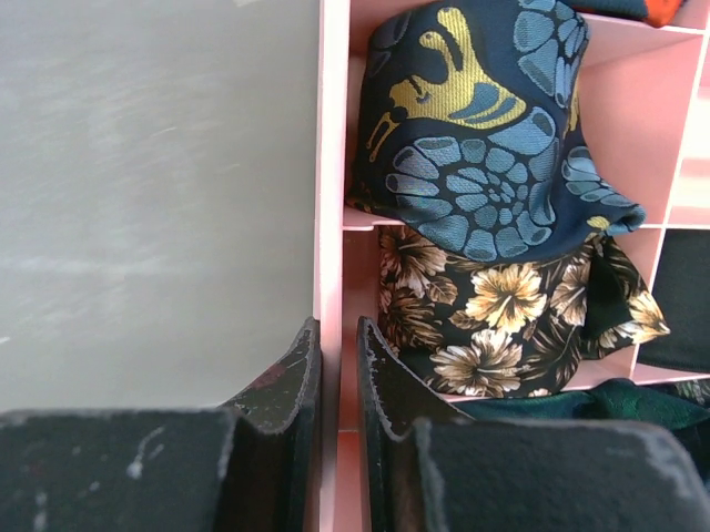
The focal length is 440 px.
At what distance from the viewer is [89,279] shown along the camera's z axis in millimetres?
173

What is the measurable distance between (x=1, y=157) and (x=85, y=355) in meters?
0.082

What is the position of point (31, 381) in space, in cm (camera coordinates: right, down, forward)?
(-13.5, 4.7, 17.9)

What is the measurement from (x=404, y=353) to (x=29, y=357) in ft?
0.501

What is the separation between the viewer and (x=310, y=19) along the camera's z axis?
0.540 ft

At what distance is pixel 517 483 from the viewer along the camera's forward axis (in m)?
0.031

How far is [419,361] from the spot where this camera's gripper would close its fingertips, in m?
0.031

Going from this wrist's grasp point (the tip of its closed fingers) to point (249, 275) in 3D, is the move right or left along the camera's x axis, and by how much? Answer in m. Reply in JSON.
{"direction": "left", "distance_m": 0.042}

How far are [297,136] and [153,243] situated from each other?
0.072m

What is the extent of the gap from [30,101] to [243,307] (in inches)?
4.26

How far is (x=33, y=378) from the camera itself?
0.587ft

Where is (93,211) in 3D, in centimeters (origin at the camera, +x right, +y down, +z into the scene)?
(-10.1, -2.3, 16.7)

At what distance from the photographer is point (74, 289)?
173mm

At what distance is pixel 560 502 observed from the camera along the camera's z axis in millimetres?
30

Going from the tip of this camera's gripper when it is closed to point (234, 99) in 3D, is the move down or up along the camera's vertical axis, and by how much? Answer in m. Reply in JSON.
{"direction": "up", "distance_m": 0.086}

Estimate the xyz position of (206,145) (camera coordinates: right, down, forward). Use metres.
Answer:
(-0.058, -0.048, 0.169)

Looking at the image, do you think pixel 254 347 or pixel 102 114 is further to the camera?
pixel 254 347

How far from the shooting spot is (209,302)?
185mm

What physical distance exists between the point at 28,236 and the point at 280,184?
0.322 ft

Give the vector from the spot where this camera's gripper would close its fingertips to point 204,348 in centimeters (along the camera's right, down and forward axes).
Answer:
(-6.2, 1.4, 4.1)

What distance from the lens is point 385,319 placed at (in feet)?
0.522

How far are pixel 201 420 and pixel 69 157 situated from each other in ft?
0.547

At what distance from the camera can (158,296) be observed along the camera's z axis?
0.180 meters

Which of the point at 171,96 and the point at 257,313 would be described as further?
the point at 257,313

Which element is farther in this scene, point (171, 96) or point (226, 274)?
point (226, 274)
